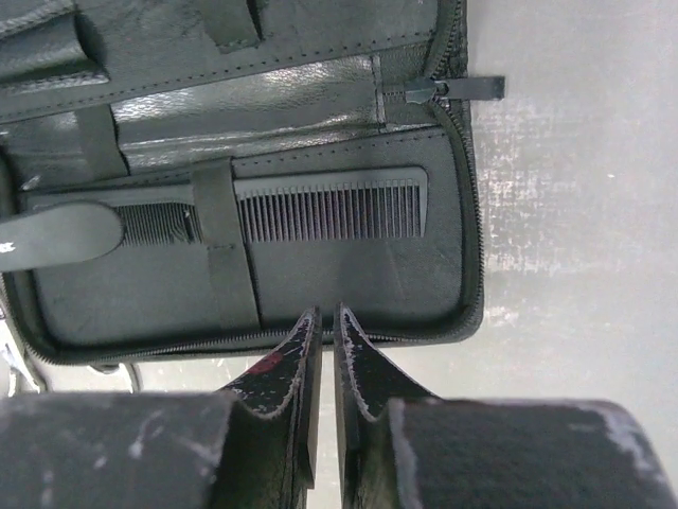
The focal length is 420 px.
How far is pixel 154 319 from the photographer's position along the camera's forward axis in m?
0.197

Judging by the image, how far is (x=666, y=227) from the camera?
6.68 inches

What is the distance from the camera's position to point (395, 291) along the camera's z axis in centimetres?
18.1

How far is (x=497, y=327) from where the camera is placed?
7.67 inches

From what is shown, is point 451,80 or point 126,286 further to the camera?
point 126,286

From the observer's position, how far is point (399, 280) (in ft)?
0.589

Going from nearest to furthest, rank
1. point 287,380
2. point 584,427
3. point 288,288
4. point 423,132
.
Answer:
point 584,427 < point 287,380 < point 423,132 < point 288,288

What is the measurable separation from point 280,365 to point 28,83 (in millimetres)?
171

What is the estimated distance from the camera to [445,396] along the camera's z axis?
0.692 ft

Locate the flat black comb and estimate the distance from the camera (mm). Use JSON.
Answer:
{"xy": [328, 210], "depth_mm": 176}

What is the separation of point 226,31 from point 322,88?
0.134ft

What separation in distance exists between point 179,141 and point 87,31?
0.166ft

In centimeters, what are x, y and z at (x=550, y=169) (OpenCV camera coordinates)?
(8.6, -3.6, 16.9)

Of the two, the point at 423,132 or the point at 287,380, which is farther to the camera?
the point at 423,132

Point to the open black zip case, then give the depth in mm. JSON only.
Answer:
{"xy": [350, 286], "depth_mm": 180}

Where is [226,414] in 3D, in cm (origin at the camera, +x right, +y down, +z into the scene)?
(-0.9, 1.2, 3.3)

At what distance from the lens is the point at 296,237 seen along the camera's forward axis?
17.9 centimetres

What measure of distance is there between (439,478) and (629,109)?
0.591 feet

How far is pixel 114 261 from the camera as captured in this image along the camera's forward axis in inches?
7.64
